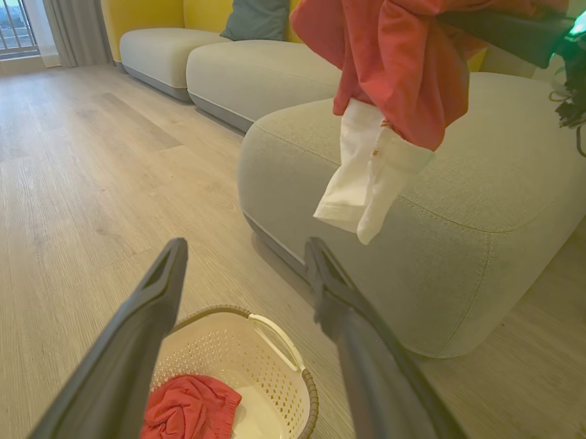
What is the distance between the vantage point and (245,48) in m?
1.420

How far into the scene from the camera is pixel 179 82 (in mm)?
1711

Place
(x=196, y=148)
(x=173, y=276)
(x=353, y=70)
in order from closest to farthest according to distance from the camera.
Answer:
(x=173, y=276), (x=353, y=70), (x=196, y=148)

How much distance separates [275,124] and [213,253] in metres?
0.375

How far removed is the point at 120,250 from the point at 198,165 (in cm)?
52.1

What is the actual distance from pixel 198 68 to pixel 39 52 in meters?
2.486

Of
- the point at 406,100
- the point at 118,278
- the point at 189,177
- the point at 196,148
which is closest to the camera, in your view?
the point at 406,100

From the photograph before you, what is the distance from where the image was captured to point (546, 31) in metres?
0.182

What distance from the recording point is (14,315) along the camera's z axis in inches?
22.40

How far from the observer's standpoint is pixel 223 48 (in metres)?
1.451

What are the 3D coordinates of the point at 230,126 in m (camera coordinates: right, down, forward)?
(-0.331, -0.491, 1.533)

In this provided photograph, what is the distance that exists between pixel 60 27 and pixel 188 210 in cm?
312.2

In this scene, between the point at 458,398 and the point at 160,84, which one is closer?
the point at 458,398

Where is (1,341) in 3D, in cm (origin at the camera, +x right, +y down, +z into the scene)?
(-58.6, 25.1, 52.2)

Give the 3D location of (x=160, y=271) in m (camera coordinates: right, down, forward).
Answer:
(-0.041, 0.016, 0.088)

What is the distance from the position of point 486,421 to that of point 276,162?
572mm

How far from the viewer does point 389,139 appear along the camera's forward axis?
209 millimetres

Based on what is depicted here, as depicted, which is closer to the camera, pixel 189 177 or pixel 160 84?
pixel 189 177

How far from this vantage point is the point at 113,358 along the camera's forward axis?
0.191 ft

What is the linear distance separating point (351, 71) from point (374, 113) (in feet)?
0.121

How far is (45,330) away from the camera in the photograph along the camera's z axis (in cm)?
55.5

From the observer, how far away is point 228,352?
0.514 metres

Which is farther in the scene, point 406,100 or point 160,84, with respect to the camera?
point 160,84
